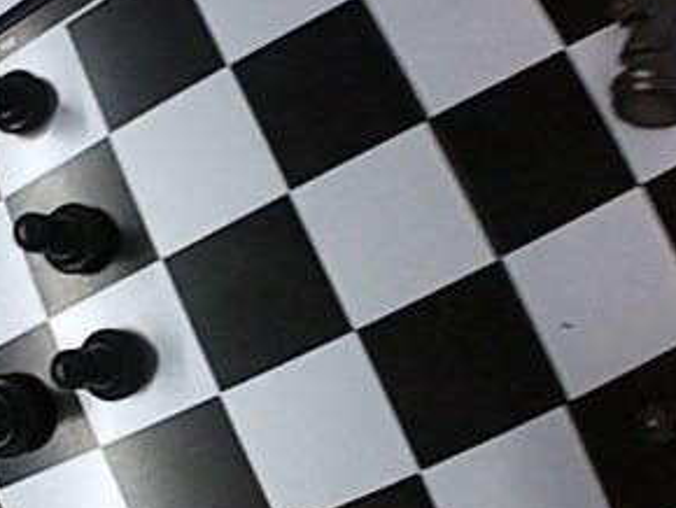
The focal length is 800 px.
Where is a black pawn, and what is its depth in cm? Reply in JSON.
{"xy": [19, 101], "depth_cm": 17.8}
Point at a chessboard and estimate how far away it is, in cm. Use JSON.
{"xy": [413, 278], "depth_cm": 15.6}
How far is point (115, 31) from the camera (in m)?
0.180
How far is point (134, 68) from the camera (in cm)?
17.8
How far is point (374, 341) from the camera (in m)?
0.157
